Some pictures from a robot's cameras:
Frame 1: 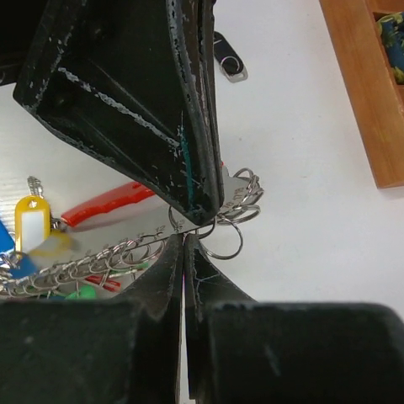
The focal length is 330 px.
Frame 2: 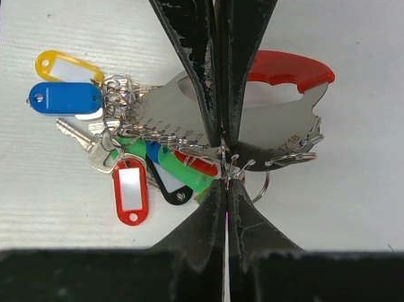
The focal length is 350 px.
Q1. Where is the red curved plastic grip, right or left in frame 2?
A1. right

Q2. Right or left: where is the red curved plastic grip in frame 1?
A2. left

